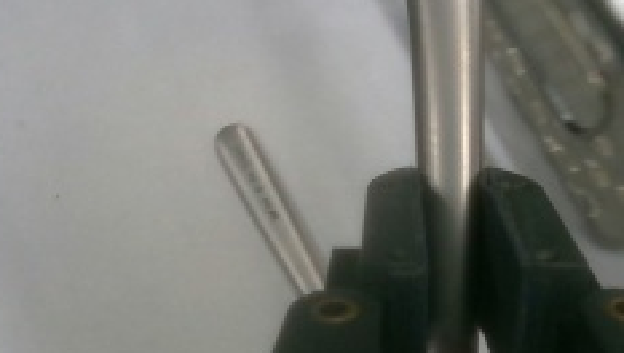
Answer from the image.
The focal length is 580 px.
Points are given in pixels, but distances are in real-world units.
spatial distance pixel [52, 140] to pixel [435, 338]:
17.2 centimeters
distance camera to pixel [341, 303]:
7.1 centimeters
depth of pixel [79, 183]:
21.2 centimeters
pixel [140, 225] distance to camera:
20.5 centimeters
